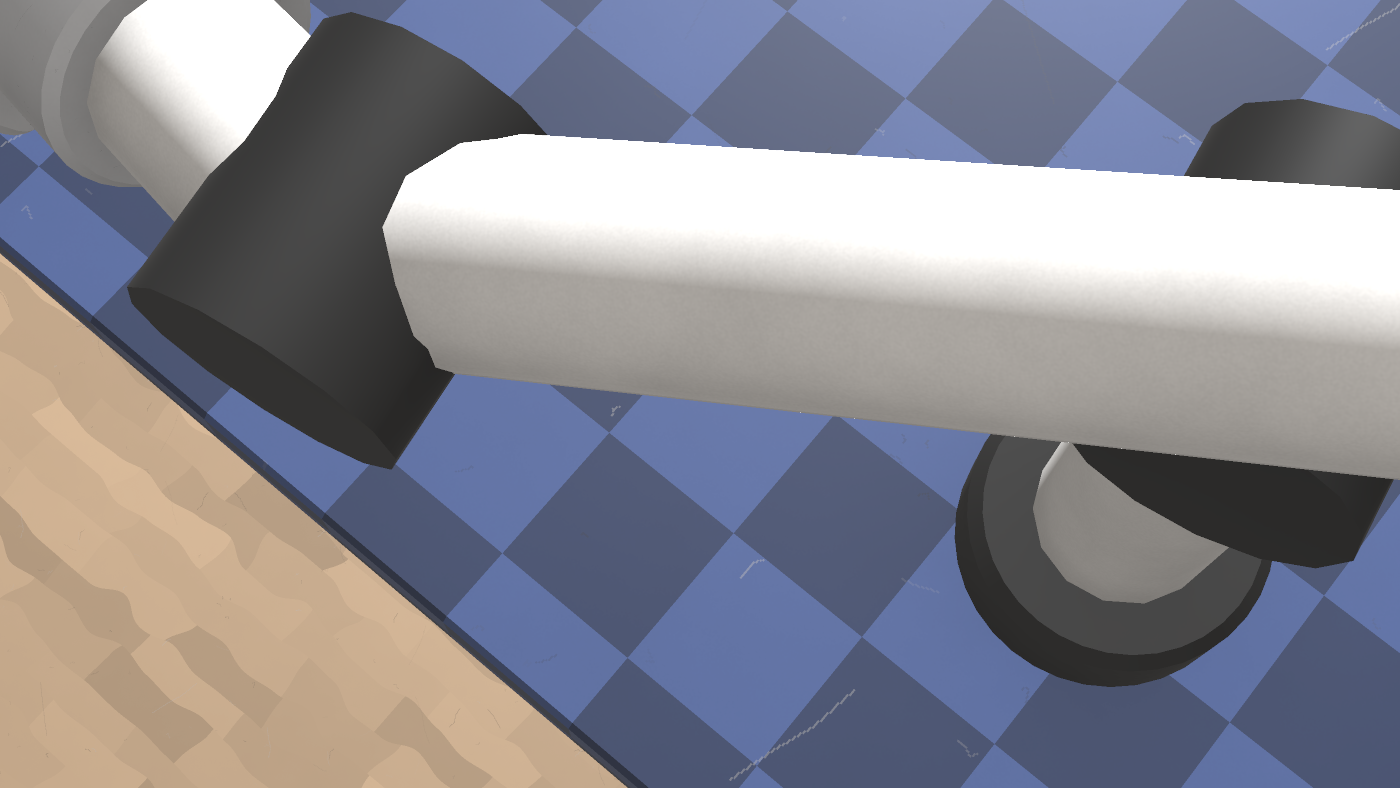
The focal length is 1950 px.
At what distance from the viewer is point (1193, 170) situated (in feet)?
1.41

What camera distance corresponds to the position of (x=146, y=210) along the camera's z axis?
0.64 meters

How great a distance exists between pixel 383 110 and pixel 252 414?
22.8 centimetres

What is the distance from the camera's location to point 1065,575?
1.850 ft

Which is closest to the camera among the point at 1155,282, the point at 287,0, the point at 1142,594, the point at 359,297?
the point at 1155,282

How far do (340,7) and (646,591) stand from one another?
0.744ft

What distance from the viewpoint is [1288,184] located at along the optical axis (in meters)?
0.36

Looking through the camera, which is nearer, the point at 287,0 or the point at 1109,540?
the point at 287,0

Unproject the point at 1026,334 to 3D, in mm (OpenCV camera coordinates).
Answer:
(60, -11, 360)

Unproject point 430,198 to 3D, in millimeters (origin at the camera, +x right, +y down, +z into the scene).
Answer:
(-56, -40, 404)

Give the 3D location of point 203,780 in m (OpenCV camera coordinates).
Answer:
(-0.361, 0.281, 1.418)

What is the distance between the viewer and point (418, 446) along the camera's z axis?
61.3 centimetres

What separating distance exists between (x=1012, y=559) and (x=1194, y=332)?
226 mm

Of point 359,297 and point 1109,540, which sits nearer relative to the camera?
point 359,297

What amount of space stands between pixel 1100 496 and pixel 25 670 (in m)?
1.13

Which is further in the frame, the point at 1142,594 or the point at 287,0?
the point at 1142,594

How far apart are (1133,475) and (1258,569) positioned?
152 mm

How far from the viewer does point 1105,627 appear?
1.843ft

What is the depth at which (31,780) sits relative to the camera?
1416 mm

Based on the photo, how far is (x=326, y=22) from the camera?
0.43 meters

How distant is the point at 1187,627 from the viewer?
56.2 centimetres

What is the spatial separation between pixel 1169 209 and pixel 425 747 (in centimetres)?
114.4

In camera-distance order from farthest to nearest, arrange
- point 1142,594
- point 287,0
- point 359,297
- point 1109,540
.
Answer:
point 1142,594 → point 1109,540 → point 287,0 → point 359,297
